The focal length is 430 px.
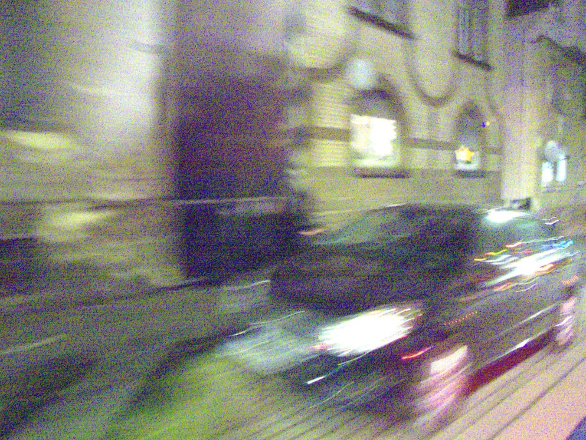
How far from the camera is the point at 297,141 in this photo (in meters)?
7.80

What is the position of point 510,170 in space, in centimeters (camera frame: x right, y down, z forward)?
(809, -181, 1687)

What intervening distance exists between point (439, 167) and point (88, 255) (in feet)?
29.0

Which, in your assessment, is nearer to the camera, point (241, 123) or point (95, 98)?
point (95, 98)

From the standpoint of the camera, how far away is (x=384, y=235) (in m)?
4.84

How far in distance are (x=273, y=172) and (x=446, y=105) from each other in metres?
5.45

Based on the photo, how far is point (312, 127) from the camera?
7.77 m

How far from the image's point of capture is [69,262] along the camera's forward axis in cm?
482

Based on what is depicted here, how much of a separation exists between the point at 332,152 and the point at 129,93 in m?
4.05

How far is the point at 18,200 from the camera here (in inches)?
177

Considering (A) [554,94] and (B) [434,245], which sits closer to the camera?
(B) [434,245]

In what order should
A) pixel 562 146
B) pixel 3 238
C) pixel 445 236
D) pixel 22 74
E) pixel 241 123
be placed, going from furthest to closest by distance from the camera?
pixel 562 146
pixel 241 123
pixel 445 236
pixel 22 74
pixel 3 238

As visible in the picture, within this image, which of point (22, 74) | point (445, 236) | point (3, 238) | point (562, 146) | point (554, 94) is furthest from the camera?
point (554, 94)

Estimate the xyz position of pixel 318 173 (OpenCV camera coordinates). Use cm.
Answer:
(45, -82, 794)

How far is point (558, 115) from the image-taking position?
56.7ft

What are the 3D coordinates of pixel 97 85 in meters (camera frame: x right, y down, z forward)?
(-2.38, -1.57, 5.01)

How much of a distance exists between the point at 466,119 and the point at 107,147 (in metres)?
10.5

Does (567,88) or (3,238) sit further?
(567,88)

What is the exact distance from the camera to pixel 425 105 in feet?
34.3

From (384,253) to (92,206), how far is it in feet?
11.3

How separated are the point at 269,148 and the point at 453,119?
5718mm

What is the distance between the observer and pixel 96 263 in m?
5.05

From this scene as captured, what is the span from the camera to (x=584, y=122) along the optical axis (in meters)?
19.7
